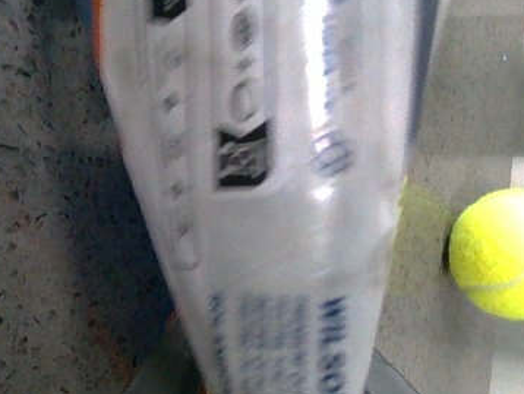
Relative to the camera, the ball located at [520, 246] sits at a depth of 278 mm.
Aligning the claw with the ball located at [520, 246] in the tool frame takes 148 mm right and 94 mm down.
